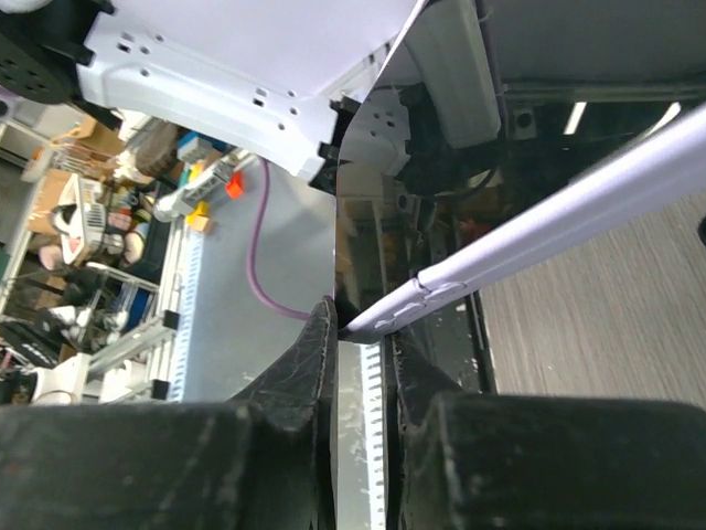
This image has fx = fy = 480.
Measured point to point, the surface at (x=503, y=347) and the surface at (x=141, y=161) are 154 cm apart.
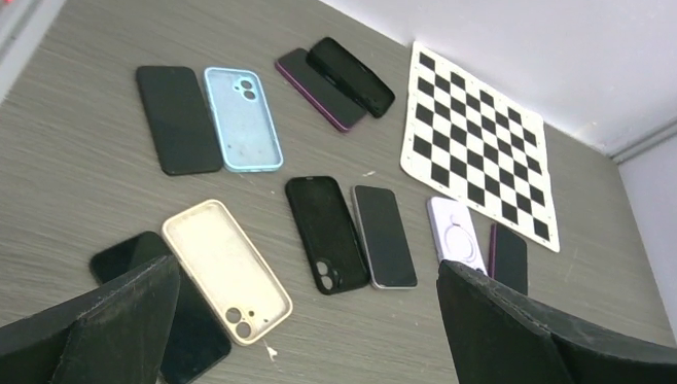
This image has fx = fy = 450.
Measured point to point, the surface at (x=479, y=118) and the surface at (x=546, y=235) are 24 cm apart.
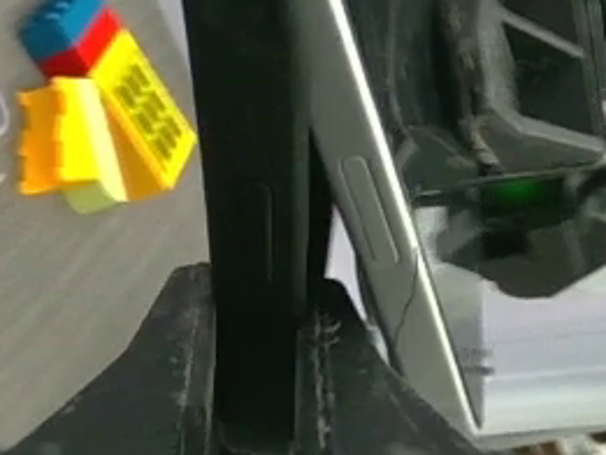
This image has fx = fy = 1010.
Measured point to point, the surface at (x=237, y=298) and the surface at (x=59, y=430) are 3 cm apart.
